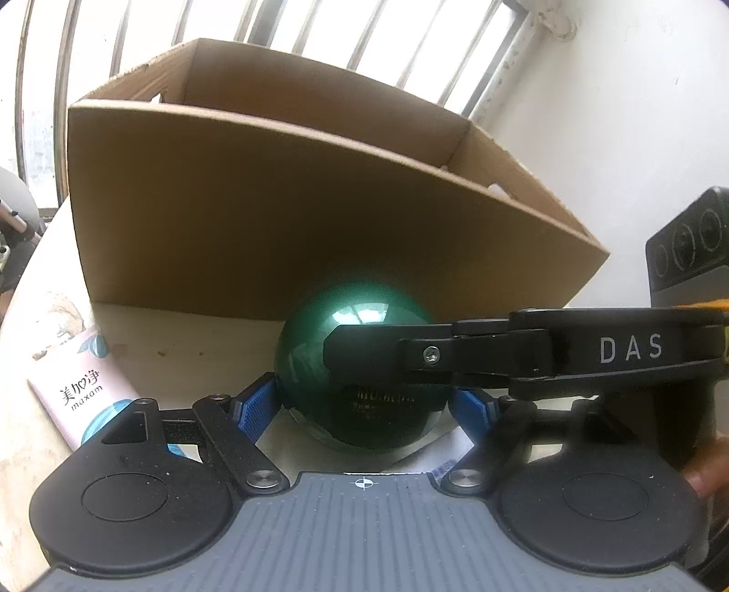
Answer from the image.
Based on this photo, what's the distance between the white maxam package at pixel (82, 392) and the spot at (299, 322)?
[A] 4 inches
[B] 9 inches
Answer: [A] 4 inches
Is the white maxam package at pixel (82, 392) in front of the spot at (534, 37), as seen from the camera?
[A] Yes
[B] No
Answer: [A] Yes
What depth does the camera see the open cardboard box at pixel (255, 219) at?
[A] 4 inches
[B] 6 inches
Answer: [B] 6 inches
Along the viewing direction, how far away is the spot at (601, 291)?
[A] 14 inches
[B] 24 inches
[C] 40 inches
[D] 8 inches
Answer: [B] 24 inches
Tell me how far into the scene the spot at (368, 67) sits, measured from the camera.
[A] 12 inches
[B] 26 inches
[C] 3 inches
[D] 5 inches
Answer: [B] 26 inches
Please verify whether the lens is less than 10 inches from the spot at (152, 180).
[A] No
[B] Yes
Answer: [B] Yes
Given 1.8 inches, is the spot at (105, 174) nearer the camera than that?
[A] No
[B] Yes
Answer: [A] No
